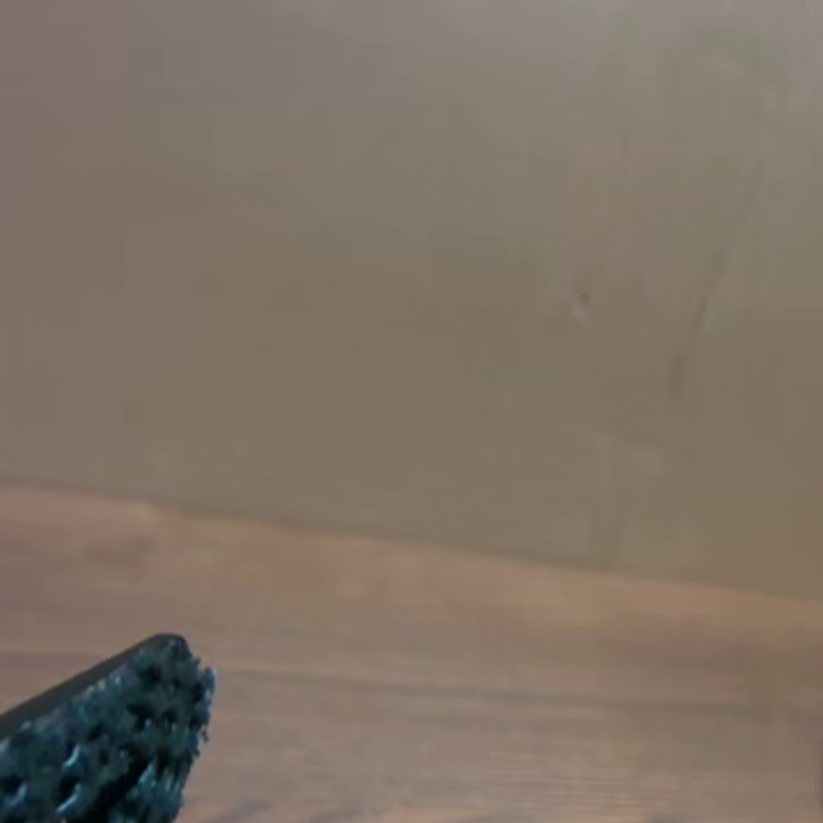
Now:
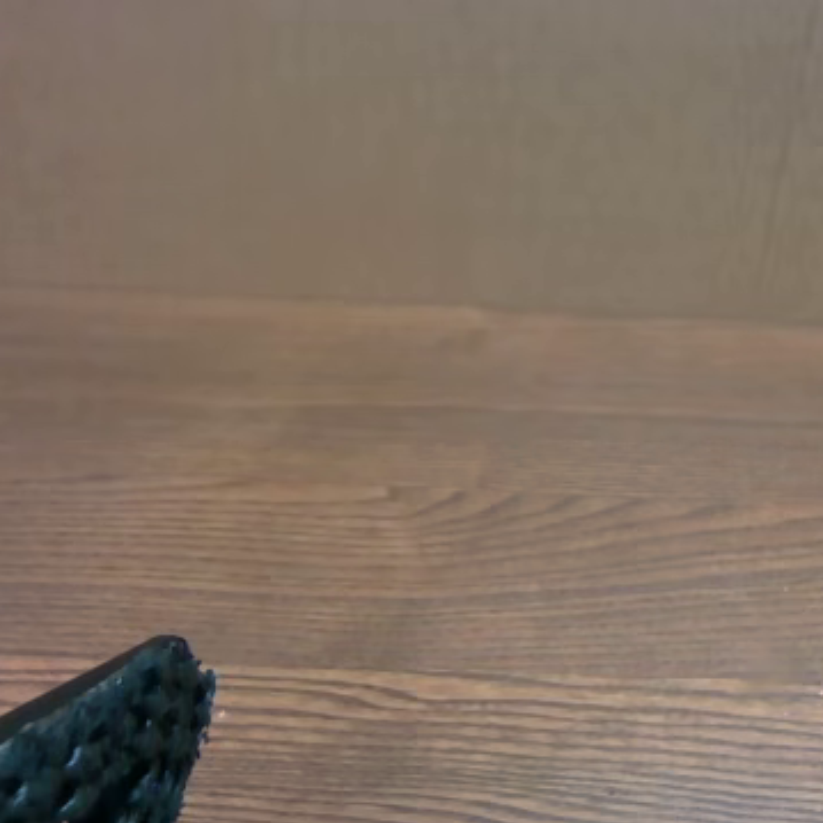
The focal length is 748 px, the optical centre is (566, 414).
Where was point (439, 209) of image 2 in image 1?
[119, 399]
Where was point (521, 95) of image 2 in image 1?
[228, 305]
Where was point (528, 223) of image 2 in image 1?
[222, 426]
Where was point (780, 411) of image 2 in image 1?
[442, 673]
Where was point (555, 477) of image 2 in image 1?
hidden
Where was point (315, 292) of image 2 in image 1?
out of view
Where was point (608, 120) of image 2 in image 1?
[320, 344]
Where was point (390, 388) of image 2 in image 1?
[1, 622]
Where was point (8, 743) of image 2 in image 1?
on the gripper
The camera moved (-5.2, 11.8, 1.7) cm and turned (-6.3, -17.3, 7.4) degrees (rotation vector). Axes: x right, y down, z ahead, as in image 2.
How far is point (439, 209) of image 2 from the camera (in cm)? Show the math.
In image 1: (119, 399)
Lens distortion: small
Corrected for the turn = (119, 399) rotated by (6.3, 17.3, -7.4) degrees = (381, 360)
Shift in y = 360 - 209 = 151 px
Pixels from centre = 360 - 414 = -54 px
Depth = (focal length · move down - pixels from centre · move ahead) / shift = (748 · 11.8 - (-54) · 1.7) / 151 = (8826.4 - (-91.8)) / 151 = 8918.2 / 151 = 59.1 cm
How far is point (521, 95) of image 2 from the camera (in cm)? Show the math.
In image 1: (228, 305)
Lens distortion: small
Corrected for the turn = (228, 305) rotated by (6.3, 17.3, -7.4) degrees = (455, 260)
Shift in y = 260 - 95 = 165 px
Pixels from centre = 260 - 414 = -154 px
Depth = (focal length · move down - pixels from centre · move ahead) / shift = (748 · 11.8 - (-154) · 1.7) / 165 = (8826.4 - (-261.8)) / 165 = 9088.2 / 165 = 55.1 cm
